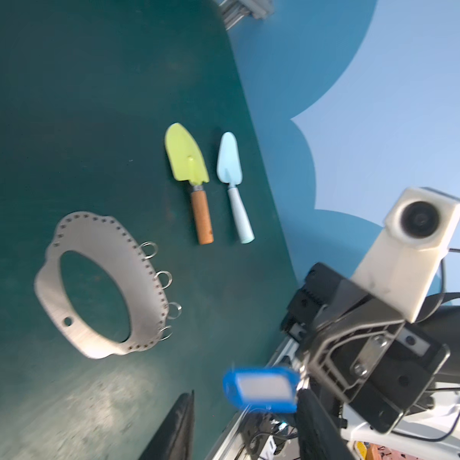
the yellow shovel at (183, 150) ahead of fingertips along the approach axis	37.5 centimeters
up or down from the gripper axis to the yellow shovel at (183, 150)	up
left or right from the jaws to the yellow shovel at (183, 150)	left
